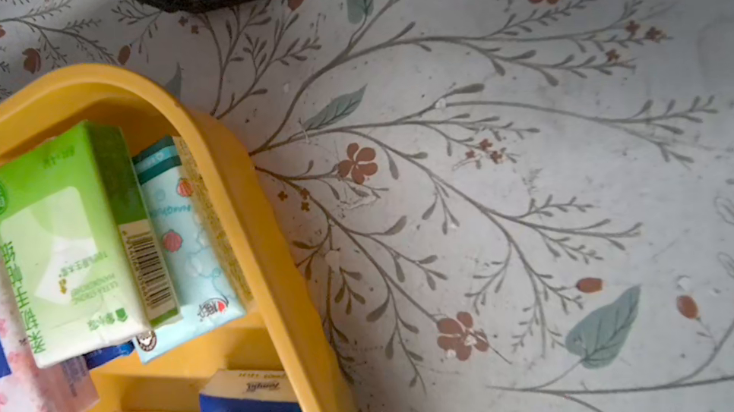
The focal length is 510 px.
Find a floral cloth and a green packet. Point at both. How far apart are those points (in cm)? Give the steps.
Floral cloth: at (653, 159), depth ≈ 18.3 cm
Green packet: at (71, 222), depth ≈ 18.4 cm
Offset in the image plane ≈ 21.0 cm
Depth offset = 18.4 - 18.3 = 0.1 cm
Distance = √(offset in the image plane² + depth offset²) = √(21.0² + 0.1²) = 21.0 cm
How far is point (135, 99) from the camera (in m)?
0.184
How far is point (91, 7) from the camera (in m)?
0.248
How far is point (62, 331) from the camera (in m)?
0.189
